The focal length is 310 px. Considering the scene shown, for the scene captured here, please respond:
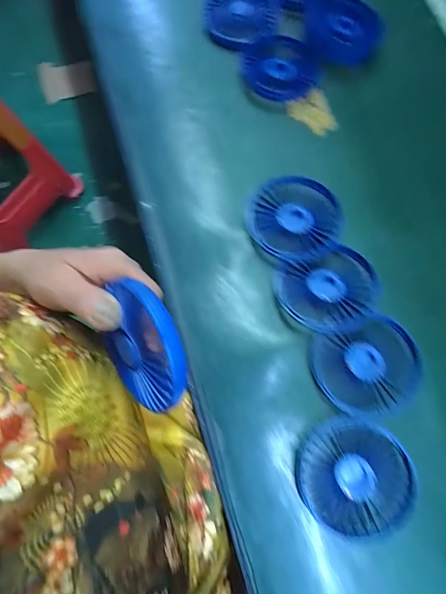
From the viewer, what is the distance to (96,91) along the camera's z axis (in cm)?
116.3

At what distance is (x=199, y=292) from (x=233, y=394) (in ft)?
0.321

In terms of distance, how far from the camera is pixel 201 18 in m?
0.384

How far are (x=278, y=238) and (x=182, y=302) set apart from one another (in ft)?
0.357

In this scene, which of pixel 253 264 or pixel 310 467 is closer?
pixel 310 467

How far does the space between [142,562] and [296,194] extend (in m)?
0.301

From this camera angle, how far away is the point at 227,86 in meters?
0.358

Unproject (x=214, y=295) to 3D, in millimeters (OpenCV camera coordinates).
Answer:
(-8, -1, 296)

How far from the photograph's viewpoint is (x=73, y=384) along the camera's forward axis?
0.192m

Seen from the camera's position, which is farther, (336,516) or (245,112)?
(245,112)

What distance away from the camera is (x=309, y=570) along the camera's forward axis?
0.242 meters

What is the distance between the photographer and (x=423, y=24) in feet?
1.224

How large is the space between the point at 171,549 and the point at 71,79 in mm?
1442

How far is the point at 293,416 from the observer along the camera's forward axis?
0.270 metres

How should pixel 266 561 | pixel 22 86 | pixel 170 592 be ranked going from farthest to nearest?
pixel 22 86 → pixel 266 561 → pixel 170 592

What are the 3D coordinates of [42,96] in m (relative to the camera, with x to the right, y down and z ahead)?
(-0.688, -0.766, 1.193)

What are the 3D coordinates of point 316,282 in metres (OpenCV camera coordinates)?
(0.086, -0.013, 0.290)

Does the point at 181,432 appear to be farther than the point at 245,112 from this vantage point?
No

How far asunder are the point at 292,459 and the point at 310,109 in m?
0.355

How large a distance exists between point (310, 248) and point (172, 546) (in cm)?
25.1

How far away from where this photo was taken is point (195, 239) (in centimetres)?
30.9

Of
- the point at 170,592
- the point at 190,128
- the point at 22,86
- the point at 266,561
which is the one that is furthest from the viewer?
the point at 22,86

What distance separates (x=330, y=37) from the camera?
1.145 feet
